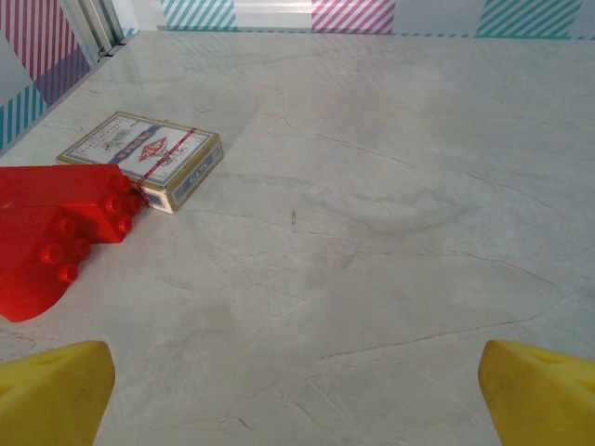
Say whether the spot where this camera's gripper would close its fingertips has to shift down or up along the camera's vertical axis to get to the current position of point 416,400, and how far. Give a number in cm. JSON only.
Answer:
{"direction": "down", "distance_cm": 3.4}

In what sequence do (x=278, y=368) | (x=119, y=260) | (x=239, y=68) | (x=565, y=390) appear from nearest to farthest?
(x=565, y=390) → (x=278, y=368) → (x=119, y=260) → (x=239, y=68)

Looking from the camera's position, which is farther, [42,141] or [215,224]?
[42,141]

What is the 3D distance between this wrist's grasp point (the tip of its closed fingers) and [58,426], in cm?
5.2

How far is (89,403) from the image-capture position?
0.276 ft

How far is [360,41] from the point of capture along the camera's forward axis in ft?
1.18

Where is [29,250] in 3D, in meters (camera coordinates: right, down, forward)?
(-0.118, 0.012, 0.161)

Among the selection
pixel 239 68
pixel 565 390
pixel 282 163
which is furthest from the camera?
pixel 239 68

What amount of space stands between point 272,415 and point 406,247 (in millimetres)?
105

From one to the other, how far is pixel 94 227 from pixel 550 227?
0.24 meters

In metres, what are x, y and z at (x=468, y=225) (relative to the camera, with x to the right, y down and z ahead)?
(0.097, 0.001, 0.200)

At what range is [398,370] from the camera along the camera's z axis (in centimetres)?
15.0

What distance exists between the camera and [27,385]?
6.8cm

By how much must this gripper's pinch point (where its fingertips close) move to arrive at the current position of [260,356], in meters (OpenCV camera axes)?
(-0.014, 0.022, 0.064)

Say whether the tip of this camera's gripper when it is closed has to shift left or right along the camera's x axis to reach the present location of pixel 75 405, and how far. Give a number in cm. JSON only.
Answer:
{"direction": "left", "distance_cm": 4.8}

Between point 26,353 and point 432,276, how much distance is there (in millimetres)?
192

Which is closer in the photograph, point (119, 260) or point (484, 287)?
point (484, 287)

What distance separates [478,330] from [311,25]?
36.6cm

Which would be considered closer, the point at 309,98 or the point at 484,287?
the point at 484,287

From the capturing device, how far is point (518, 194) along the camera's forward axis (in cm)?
21.3

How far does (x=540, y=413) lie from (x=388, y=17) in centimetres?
40.7

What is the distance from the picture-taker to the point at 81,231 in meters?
0.19

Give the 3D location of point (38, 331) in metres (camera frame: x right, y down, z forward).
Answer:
(-0.119, 0.050, 0.169)

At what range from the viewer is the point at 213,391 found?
5.84 inches

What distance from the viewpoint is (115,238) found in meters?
0.20

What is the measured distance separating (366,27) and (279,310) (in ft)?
1.15

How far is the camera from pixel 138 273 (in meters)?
0.19
